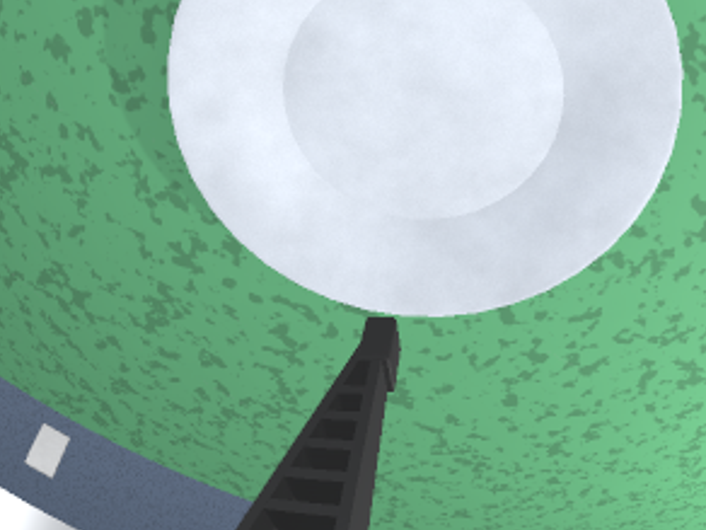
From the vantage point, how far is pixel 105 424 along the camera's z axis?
1.559 feet

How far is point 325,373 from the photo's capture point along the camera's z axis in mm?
353

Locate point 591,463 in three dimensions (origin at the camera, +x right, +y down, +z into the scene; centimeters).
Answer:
(18.5, 17.2, 40.2)

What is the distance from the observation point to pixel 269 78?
0.217 m

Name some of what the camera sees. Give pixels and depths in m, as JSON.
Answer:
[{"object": "plate", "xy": [424, 78], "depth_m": 0.208}]

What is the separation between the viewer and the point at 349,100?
220mm

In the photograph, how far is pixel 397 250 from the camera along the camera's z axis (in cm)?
26.2

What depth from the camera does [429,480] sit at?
0.440 metres

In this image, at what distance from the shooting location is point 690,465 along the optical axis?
1.323 feet

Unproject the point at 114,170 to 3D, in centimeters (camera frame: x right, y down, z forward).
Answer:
(-13.0, -4.4, 27.3)

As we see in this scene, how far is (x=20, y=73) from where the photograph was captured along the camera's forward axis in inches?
9.64
